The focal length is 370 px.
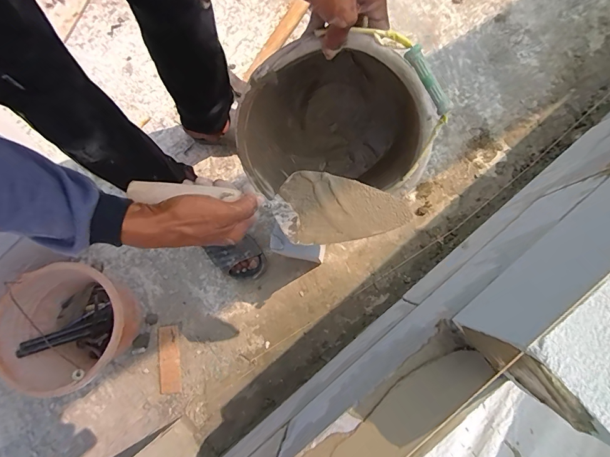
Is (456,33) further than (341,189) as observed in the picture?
Yes

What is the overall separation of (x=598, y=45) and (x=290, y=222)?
3.371ft

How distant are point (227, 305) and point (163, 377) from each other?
242 millimetres

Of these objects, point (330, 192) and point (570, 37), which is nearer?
point (330, 192)

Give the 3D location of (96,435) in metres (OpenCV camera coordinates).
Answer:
(-0.538, 0.535, 0.955)

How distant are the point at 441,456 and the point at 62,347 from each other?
1.126m

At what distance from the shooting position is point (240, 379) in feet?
3.010

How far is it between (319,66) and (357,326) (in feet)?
1.928

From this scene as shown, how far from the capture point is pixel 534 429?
1069 millimetres

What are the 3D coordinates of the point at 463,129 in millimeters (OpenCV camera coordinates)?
(410, -256, 954)

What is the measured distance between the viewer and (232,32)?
41.77 inches

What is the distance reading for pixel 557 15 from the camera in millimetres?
987

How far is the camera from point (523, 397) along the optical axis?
3.650ft

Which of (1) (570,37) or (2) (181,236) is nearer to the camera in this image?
(2) (181,236)

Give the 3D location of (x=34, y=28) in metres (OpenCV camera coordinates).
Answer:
(-0.332, -0.245, 0.452)

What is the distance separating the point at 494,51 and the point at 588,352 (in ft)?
3.182

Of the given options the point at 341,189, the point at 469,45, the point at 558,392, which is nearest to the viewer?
the point at 558,392

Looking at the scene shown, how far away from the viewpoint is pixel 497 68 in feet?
3.228

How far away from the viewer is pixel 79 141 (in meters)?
0.558

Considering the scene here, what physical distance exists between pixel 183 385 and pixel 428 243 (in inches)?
27.78

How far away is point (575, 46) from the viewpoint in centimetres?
95.8

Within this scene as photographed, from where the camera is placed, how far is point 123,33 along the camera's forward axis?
1109 mm

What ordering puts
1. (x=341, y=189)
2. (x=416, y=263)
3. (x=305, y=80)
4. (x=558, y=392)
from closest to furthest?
(x=558, y=392) < (x=341, y=189) < (x=305, y=80) < (x=416, y=263)
